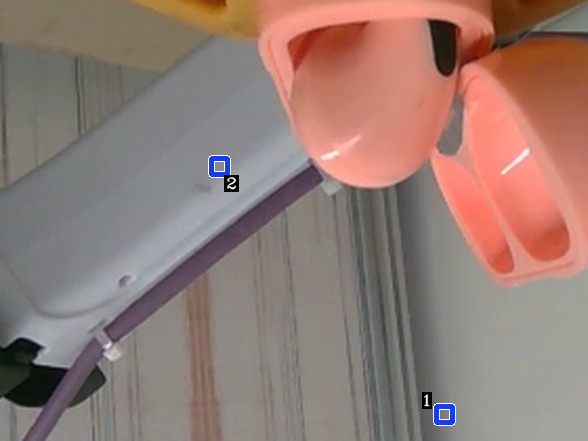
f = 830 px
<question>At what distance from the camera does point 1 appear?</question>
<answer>roughly 1025 mm</answer>
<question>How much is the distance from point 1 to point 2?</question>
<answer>roughly 822 mm</answer>
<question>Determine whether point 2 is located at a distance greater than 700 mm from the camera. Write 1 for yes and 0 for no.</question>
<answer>0</answer>
